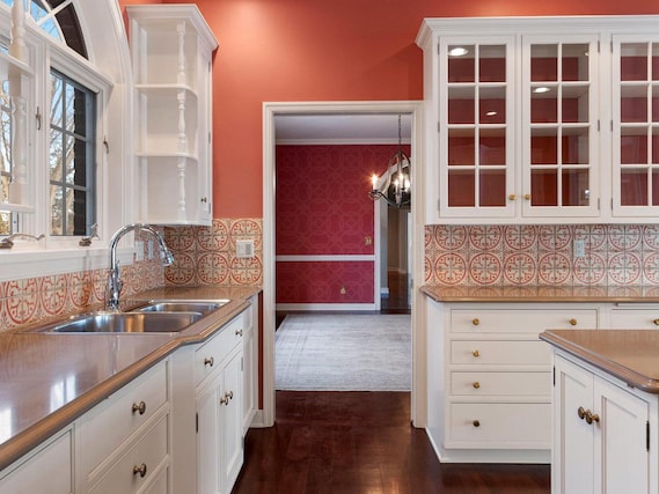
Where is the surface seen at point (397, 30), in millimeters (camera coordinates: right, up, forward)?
(435, 1382, 3066)

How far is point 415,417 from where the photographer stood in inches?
120

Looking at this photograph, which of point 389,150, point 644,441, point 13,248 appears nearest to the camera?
point 644,441

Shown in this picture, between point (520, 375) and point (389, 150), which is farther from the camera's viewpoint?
point (389, 150)

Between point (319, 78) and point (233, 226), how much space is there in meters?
1.10

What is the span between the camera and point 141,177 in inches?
104

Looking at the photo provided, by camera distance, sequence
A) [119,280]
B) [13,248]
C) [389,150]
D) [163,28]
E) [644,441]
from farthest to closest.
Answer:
1. [389,150]
2. [163,28]
3. [119,280]
4. [13,248]
5. [644,441]

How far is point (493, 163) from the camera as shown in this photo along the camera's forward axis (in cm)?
275

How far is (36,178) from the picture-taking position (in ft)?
6.19

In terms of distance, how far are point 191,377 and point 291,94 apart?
207cm

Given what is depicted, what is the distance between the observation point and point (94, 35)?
2393 mm

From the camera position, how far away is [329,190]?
292 inches

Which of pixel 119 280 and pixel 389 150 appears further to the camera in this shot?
pixel 389 150

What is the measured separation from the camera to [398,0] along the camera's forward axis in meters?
3.08

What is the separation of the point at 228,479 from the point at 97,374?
4.26 feet

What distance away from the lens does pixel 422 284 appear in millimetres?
3052

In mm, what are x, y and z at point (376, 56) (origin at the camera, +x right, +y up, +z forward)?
(303, 1221, 3066)

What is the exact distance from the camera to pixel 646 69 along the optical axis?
274cm

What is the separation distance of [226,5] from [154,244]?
1607mm

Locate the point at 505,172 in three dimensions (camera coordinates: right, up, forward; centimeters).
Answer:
(100, 42, 275)

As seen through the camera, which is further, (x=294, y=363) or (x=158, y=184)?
(x=294, y=363)

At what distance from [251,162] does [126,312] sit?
1389mm

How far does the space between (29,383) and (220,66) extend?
8.33ft
